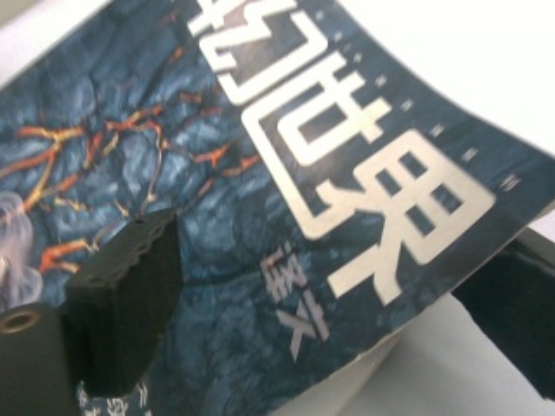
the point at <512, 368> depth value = 12.0 cm
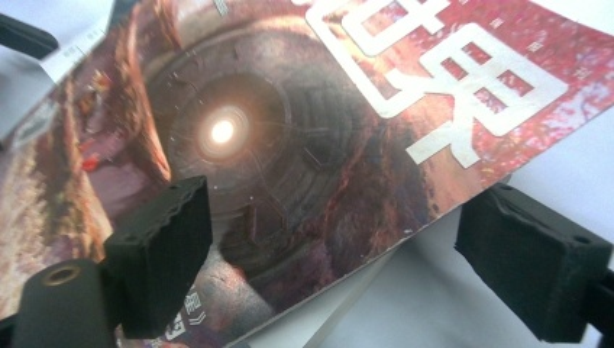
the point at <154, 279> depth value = 6.5 cm
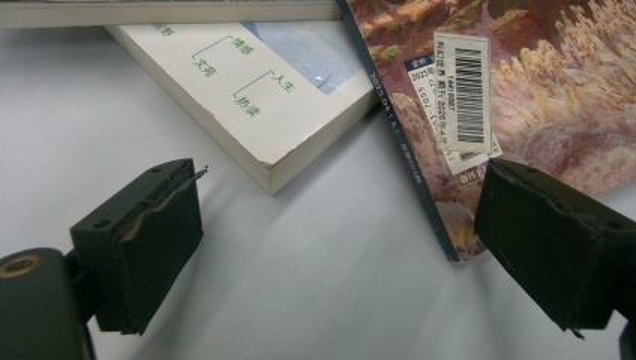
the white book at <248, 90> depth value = 10.0 cm
